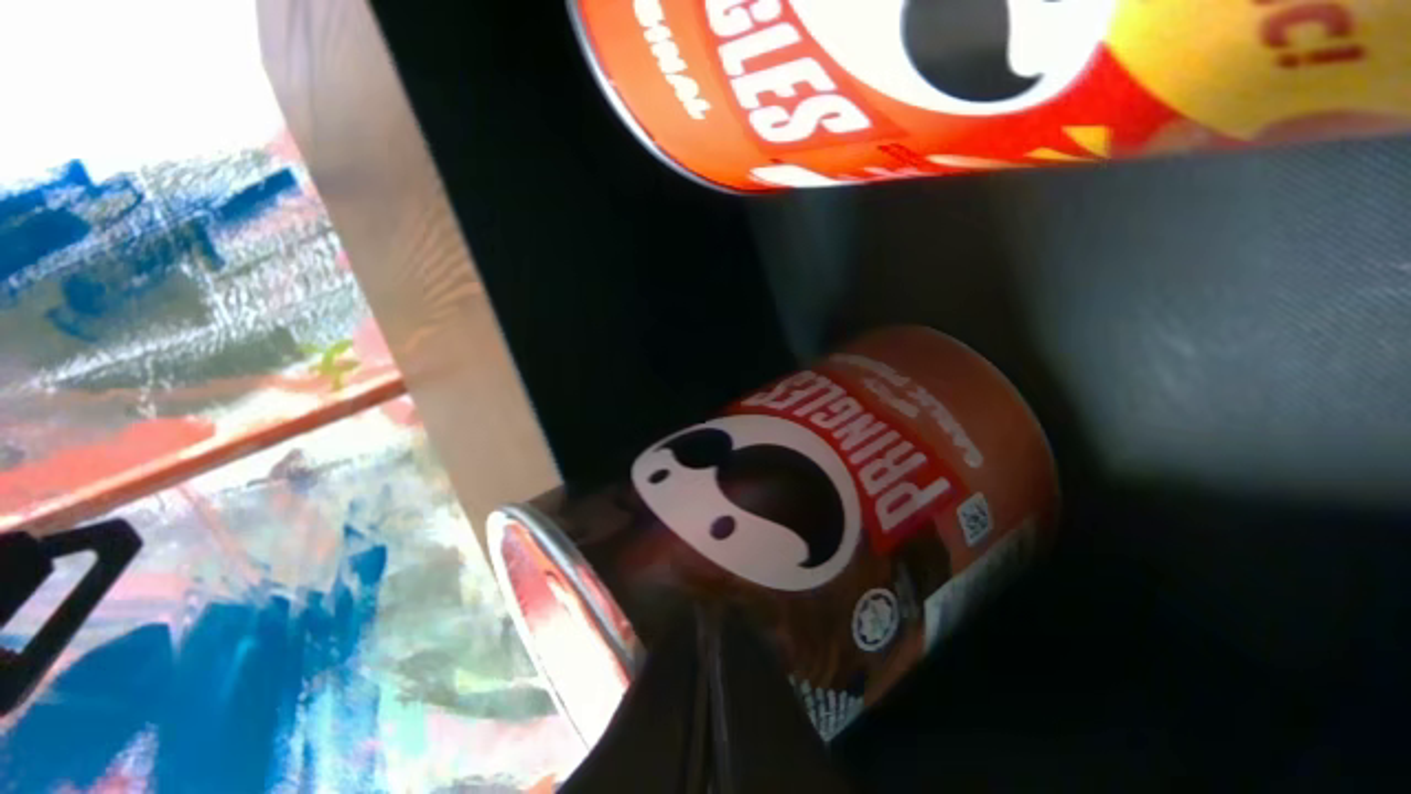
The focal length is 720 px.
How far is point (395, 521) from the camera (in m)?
1.04
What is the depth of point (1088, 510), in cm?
14.4
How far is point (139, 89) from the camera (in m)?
0.88
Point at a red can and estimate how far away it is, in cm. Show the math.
Position in the image: (841, 510)
Endpoints: (725, 413), (863, 706)
Size in the image = sqrt((863 - 725)^2 + (706 - 413)^2) = 324 px
Real size: about 5.1 cm
Distance from the camera = focal length * real size / size in the image = 720 * 5.1 / 324 = 11.3 cm
